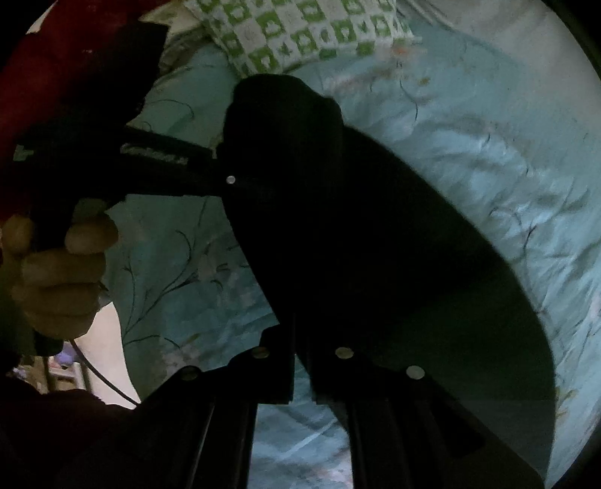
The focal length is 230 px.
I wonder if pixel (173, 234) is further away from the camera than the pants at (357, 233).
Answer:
Yes.
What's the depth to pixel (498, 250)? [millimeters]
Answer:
Roughly 128 mm from the viewpoint.
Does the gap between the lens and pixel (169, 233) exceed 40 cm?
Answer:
No.
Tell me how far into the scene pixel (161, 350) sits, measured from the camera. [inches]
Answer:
Roughly 5.5 in from the viewpoint.
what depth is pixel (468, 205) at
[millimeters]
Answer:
The camera is 144 mm from pixel (468, 205).
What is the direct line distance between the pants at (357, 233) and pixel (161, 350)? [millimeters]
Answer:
Roughly 164 mm.
